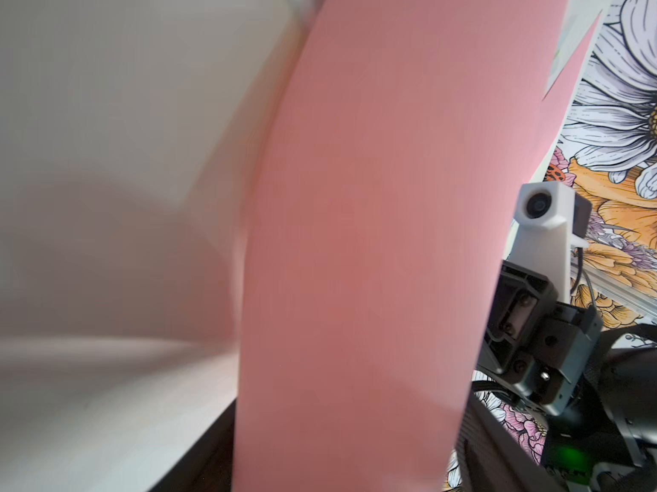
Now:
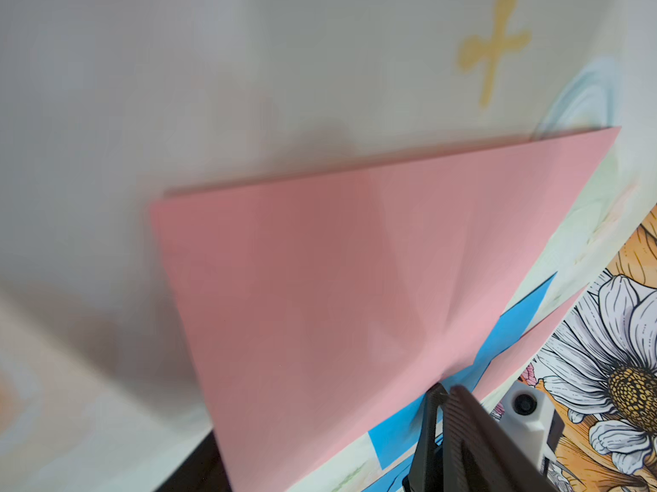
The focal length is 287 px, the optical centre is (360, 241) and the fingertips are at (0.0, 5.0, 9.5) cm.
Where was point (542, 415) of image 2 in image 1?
[560, 208]
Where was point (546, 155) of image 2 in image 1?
out of view
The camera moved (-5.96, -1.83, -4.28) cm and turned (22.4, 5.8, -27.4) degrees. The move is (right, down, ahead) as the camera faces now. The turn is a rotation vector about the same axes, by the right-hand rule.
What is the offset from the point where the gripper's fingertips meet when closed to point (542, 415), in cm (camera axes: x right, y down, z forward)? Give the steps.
Same point in image 1: (560, 208)
Lens distortion: small
Corrected for the turn = (560, 208) rotated by (-22.4, -5.8, 27.4) degrees = (502, 411)
Parallax in x = 502 − 542 = -40 px
Pixels from centre = 502 − 360 = 142 px
Depth = (focal length × move right − pixels from centre × move ahead) ÷ parallax = (287 × (-5.96) − 142 × (-4.28)) ÷ (-40) = (-1710.52 − (-607.76)) ÷ (-40) = -1102.76 ÷ (-40) = 27.6 cm
Right of the camera ≈ 17.6 cm
Down from the camera ≈ 15.8 cm
Offset = (right, down, depth) − fingertips = (17.6, 15.8, 27.6) − (0.0, 5.0, 9.5) = (17.6, 10.8, 18.1) cm
Between the fingers? no
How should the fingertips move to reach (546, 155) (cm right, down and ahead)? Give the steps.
Same point in image 1: out of view, so can't triangulate
Depth ≈ 9.6 cm
Right of the camera ≈ 6.3 cm
Down from the camera ≈ -2.7 cm
Offset = (right, down, depth) − fingertips = (6.3, -2.7, 9.6) − (0.0, 5.0, 9.5) = (6.3, -7.7, 0.1) cm
Between the fingers? no
